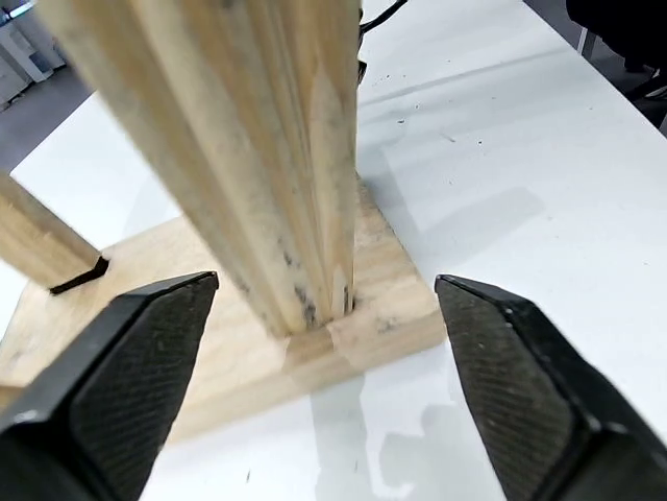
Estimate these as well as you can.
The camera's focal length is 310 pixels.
Operator: Point <427, 190> or point <470, 286>, which one's closer? Reply in plain English.
Robot: It looks like point <470, 286> is nearer.
Operator: Point <479, 91> and point <507, 340>: which is further from the camera? Reply in plain English.
Robot: Point <479, 91> is the more distant one.
Operator: how much further back is point <471, 260> compared to point <458, 301>
Reply in plain English.
Robot: Point <471, 260> is 9.2cm farther back.
Operator: Between point <507, 340> and point <471, 260>, how far is it? Reply in plain English.
Robot: Best guess: 12.3cm.
